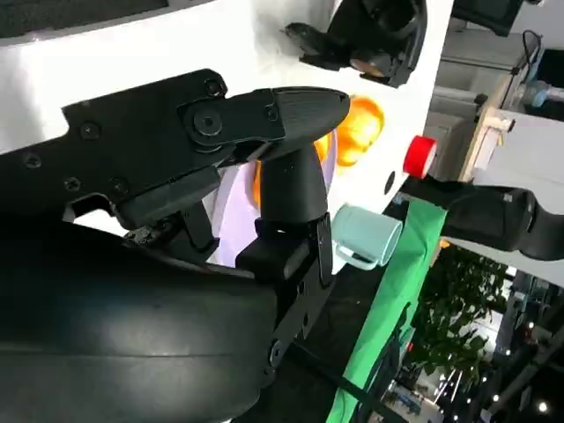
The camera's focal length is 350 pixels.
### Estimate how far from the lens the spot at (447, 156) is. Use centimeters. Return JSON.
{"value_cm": 199.3}

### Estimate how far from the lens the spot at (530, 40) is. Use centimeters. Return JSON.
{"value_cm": 221.7}

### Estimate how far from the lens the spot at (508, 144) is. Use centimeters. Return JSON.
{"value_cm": 197.6}

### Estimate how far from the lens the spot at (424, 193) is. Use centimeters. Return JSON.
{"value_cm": 141.2}

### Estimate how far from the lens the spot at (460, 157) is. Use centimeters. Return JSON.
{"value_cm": 196.5}

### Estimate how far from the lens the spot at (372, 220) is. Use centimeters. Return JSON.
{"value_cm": 54.7}

